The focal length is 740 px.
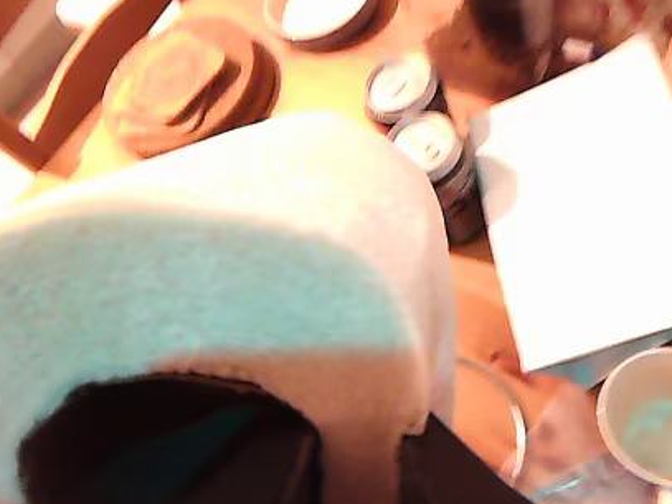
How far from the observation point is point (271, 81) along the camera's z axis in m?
0.799

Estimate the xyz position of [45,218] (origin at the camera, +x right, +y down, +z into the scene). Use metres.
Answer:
(-0.040, -0.005, 0.104)

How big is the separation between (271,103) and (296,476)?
722mm

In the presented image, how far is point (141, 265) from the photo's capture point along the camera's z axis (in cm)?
10.5

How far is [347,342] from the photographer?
0.356ft

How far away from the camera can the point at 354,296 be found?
106 millimetres

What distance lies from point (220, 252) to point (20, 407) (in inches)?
1.58

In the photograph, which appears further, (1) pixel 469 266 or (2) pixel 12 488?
(1) pixel 469 266

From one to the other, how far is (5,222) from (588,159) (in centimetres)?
49.0

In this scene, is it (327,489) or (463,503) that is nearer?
(463,503)

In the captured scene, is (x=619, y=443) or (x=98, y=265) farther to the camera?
(x=619, y=443)

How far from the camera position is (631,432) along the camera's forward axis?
0.467 metres

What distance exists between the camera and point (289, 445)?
4.15 inches

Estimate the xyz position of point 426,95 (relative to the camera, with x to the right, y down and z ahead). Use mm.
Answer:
(70, -121, 576)

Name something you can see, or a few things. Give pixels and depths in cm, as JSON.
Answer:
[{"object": "paper towel roll", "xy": [149, 332], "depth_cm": 10.9}]

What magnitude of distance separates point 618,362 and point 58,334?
0.459 metres

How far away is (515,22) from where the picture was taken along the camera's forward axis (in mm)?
670

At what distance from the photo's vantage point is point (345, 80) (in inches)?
30.35
